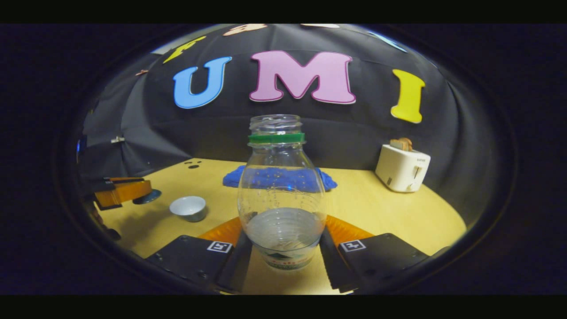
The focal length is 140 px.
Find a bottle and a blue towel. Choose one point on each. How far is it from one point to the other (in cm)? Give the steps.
Bottle: at (282, 214), depth: about 8.4 cm
Blue towel: at (288, 178), depth: about 8.3 cm
Offset in the image plane: about 2.6 cm
Depth offset = 8.4 - 8.3 = 0.1 cm
Distance = sqrt(offset in the image plane^2 + depth offset^2) = sqrt(2.6^2 + 0.1^2) = 2.6 cm
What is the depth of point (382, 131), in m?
0.430
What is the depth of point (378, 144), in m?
0.457
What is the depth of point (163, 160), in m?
0.541
